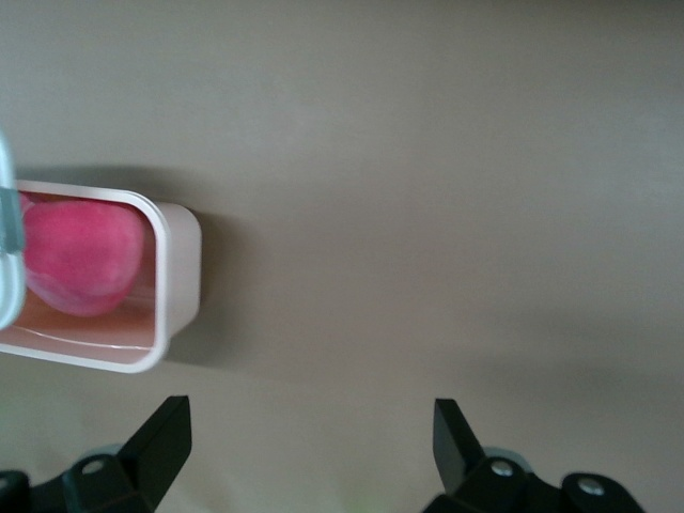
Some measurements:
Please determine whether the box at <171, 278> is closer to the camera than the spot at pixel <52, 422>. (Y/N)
Y.
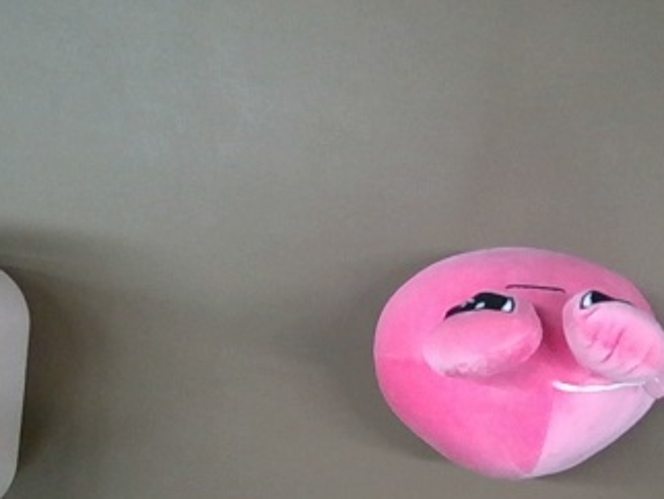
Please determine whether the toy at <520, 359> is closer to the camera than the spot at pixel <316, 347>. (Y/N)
Y.
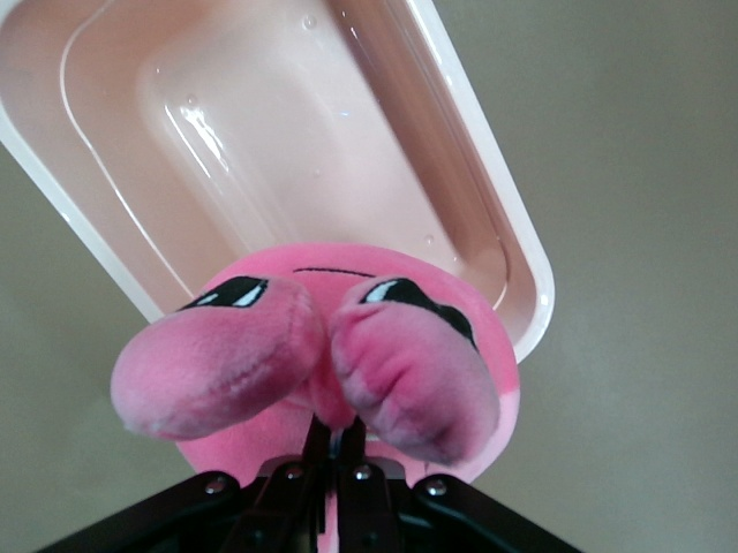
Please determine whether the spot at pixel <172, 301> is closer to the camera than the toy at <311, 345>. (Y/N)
N.
